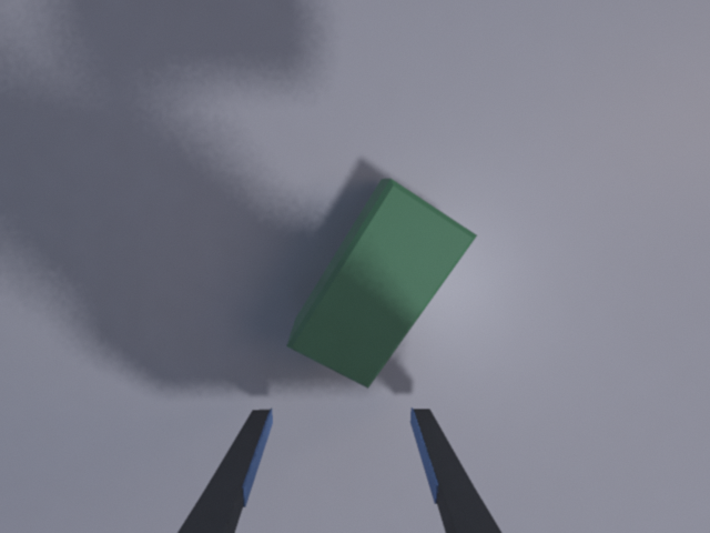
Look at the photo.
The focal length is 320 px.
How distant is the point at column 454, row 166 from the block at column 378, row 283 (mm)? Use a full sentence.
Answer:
The segment joining the block at column 378, row 283 and the point at column 454, row 166 has a length of 47 mm.
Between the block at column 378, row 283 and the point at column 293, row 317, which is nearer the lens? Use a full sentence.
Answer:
Of the point at column 293, row 317 and the block at column 378, row 283, nearest the camera position is the block at column 378, row 283.
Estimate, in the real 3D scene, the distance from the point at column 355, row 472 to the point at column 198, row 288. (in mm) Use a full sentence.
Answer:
As the crow flies, the point at column 355, row 472 to the point at column 198, row 288 is 99 mm.
